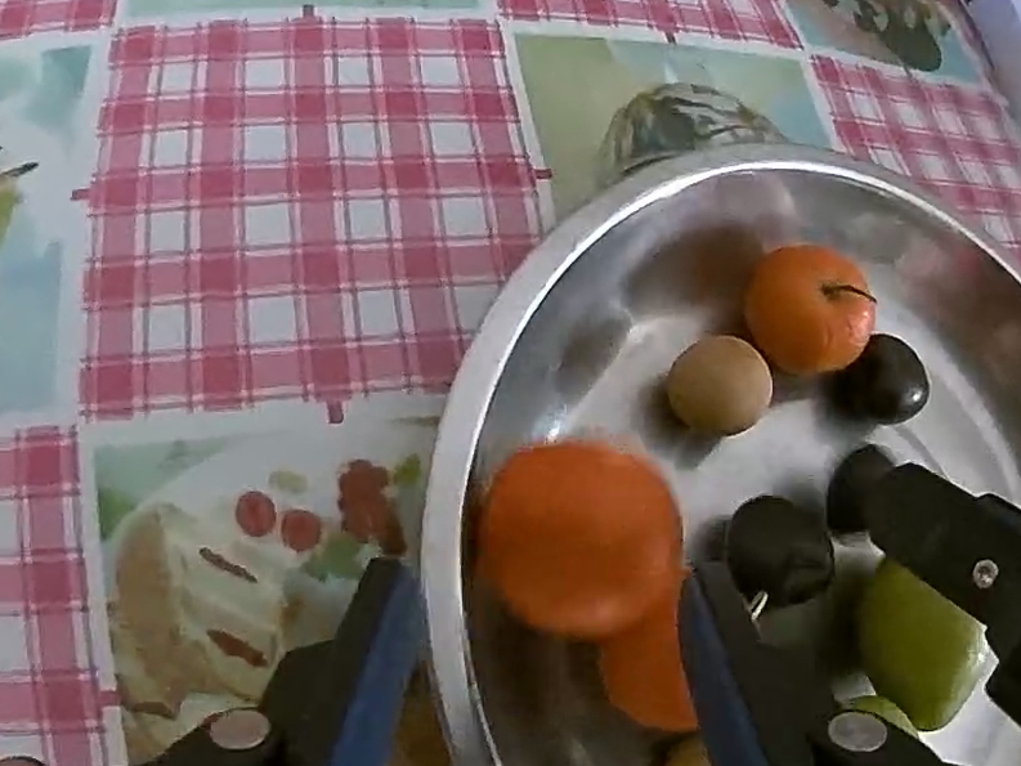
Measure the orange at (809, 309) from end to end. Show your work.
True size ≈ 3.5 cm
Edge pixels: (809, 245), (809, 375)
Size in pixels = 375 - 245 = 130 px
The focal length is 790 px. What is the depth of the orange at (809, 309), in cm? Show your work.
Distance from the camera = focal length × true size / size in pixels = 790 × 3.5 / 130 = 21.3 cm
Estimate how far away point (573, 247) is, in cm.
17.3
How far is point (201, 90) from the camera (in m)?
0.196
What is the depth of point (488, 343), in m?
0.159
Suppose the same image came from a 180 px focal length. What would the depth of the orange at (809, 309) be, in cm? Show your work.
Distance from the camera = focal length × true size / size in pixels = 180 × 3.5 / 130 = 4.8 cm
